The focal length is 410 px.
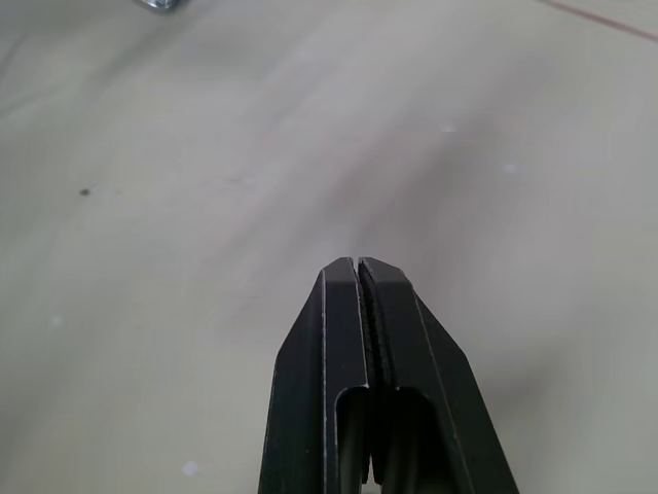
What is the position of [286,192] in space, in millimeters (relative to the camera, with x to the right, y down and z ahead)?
(-17, -24, 189)

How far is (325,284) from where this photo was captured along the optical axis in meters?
0.08

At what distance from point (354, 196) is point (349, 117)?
0.05m

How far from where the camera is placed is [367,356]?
2.56 inches

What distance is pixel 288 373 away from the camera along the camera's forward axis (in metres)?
0.06

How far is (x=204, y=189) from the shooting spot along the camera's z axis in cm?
20.0

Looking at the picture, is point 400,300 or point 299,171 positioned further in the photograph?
point 299,171

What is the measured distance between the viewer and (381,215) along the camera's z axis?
0.17 meters

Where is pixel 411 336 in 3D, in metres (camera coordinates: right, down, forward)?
(0.014, 0.015, 0.066)

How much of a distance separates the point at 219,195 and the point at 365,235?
0.248 feet

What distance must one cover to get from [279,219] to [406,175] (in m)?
0.06

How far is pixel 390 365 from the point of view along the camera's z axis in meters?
0.06

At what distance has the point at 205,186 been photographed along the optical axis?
20.1 centimetres

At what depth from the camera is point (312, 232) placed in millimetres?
178

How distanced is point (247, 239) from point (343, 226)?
0.04m

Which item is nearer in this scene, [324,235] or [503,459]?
[503,459]

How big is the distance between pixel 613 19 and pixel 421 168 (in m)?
0.13

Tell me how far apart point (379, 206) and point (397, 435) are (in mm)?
125

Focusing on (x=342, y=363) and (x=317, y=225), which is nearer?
(x=342, y=363)

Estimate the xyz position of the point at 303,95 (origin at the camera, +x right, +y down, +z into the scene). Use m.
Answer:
(-0.011, -0.079, 0.213)

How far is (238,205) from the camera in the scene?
19.3 cm
